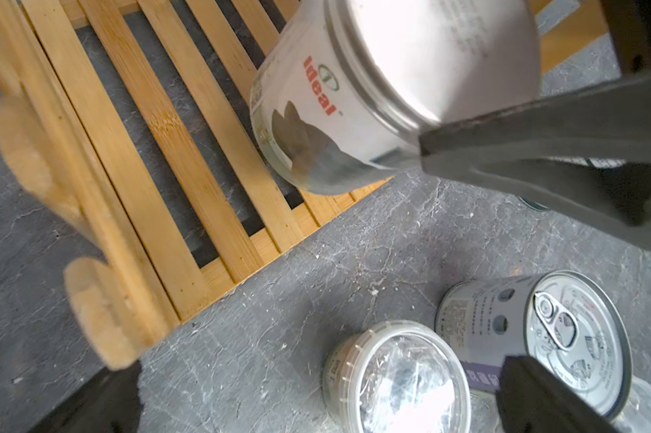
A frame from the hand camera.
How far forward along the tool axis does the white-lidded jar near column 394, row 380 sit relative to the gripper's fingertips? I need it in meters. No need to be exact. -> about 0.06 meters
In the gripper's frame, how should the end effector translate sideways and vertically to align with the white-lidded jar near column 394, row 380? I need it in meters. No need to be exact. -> right 0.04 meters, then down 0.09 meters
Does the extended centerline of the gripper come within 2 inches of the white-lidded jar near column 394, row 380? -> nope
